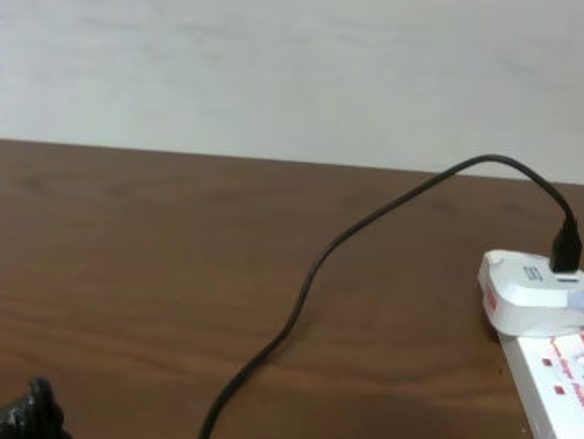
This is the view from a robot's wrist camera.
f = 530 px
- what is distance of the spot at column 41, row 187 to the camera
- 55 centimetres.
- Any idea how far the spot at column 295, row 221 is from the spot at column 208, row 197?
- 10 centimetres
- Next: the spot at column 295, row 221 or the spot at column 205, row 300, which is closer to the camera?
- Should be the spot at column 205, row 300.
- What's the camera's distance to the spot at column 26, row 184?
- Estimated at 56 centimetres.
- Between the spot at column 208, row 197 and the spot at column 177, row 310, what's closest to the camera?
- It looks like the spot at column 177, row 310 is nearer.
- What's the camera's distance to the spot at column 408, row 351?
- I'd say 35 centimetres.
